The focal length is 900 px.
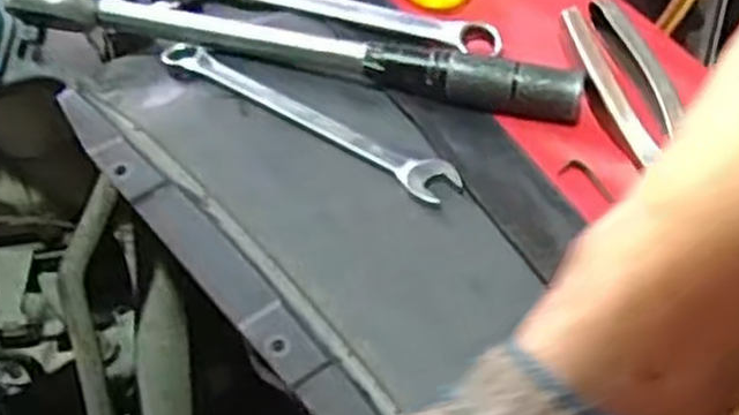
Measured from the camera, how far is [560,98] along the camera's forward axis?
0.435 m

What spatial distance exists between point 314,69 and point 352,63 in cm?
2.1

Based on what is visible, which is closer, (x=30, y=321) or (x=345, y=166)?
(x=345, y=166)

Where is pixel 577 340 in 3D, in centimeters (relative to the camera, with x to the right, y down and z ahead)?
(4.7, 3.1, 20.1)

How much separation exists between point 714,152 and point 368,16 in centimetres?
31.0

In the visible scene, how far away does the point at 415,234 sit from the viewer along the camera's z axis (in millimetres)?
401

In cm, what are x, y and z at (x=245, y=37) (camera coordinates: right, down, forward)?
(-6.2, -8.6, 46.8)

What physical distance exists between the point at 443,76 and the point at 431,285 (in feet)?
0.391

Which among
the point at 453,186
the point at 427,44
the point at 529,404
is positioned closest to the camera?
the point at 529,404

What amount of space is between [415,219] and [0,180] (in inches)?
18.43

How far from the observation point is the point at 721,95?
229mm

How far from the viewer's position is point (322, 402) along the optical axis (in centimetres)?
35.1

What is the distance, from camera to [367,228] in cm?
40.2

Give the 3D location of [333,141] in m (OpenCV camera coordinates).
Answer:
(-0.017, -0.032, 0.434)

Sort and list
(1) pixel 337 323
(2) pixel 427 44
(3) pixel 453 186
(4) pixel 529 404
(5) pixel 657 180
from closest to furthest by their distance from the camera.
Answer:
(4) pixel 529 404 → (5) pixel 657 180 → (1) pixel 337 323 → (3) pixel 453 186 → (2) pixel 427 44

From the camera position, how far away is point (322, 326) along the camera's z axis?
373mm

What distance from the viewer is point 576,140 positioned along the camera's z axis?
435 millimetres

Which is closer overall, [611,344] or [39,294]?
[611,344]

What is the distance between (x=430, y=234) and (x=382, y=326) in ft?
0.164

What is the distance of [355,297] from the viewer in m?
0.381

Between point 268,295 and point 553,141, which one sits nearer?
point 268,295

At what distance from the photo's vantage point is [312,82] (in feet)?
1.526
